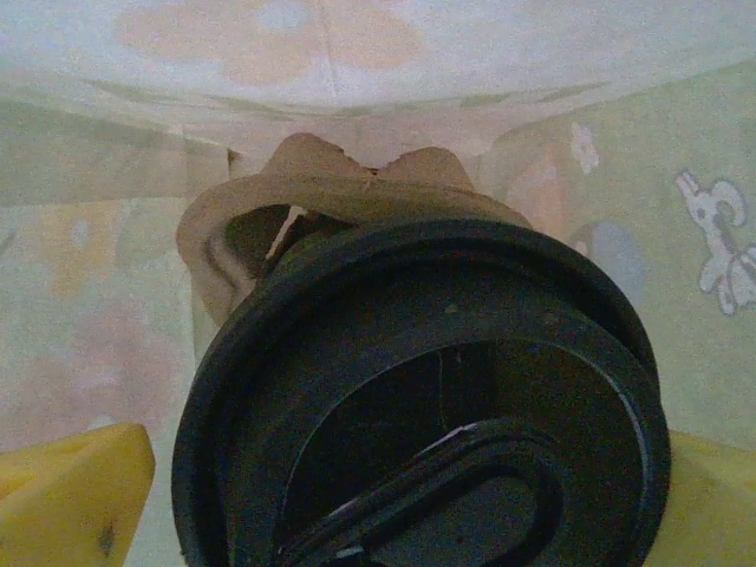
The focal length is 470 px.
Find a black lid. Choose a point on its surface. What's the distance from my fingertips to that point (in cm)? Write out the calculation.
Where the fingertips would meet: at (382, 449), depth ≈ 9.4 cm
Black lid: at (431, 395), depth ≈ 7.2 cm
Ahead = object depth - fingertip depth = 7.2 - 9.4 = -2.2 cm
Right of the fingertips ≈ 0.7 cm
Down from the fingertips ≈ -1.6 cm
Straight-line distance = √(ahead² + right² + down²) = √((-2.2)² + 0.7² + (-1.6)²) = 2.8 cm
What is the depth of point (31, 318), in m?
0.211
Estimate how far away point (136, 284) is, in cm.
20.6
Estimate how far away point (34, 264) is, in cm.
20.4
